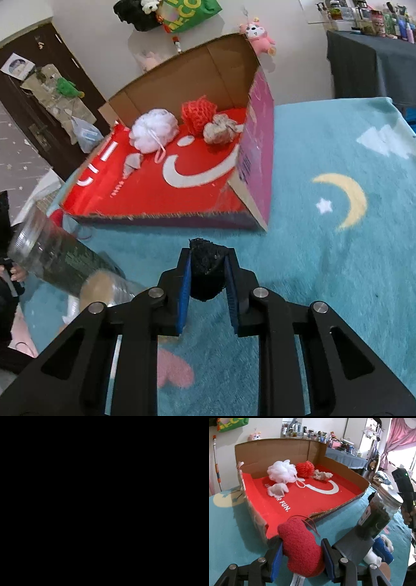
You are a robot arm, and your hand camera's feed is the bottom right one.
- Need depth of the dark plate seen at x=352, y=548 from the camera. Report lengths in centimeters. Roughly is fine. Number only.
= 11
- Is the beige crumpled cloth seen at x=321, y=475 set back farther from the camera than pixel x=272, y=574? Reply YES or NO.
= YES
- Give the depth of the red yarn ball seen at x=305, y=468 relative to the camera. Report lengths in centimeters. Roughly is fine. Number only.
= 35
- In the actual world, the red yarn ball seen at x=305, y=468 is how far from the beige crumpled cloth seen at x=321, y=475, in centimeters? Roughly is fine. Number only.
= 7
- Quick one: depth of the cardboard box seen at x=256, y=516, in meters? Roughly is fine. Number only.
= 0.12
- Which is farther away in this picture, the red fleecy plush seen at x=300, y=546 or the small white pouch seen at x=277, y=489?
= small white pouch
